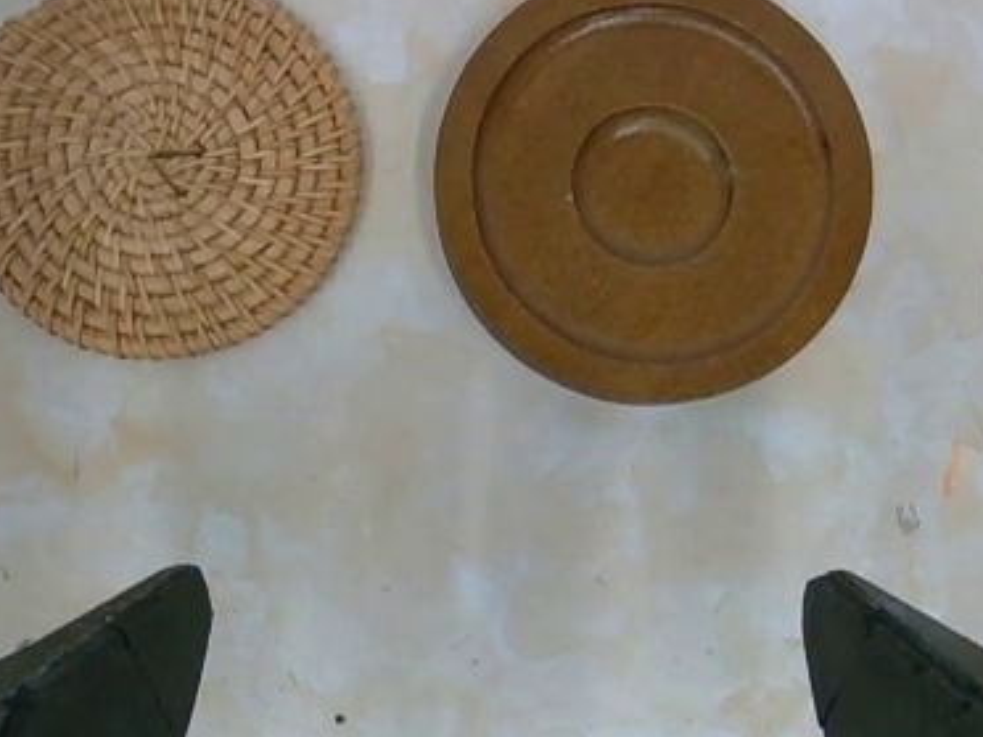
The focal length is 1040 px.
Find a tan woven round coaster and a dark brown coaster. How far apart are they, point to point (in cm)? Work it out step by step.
Tan woven round coaster: at (154, 133), depth ≈ 25.2 cm
Dark brown coaster: at (654, 175), depth ≈ 25.9 cm
Difference in the image plane ≈ 12.4 cm
Depth difference = 25.9 − 25.2 = 0.7 cm
Straight-line distance = √(difference in the image plane² + depth difference²) = √(12.4² + 0.7²) = 12.4 cm
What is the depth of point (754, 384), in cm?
26.4
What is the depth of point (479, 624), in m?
0.259
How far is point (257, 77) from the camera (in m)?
0.254
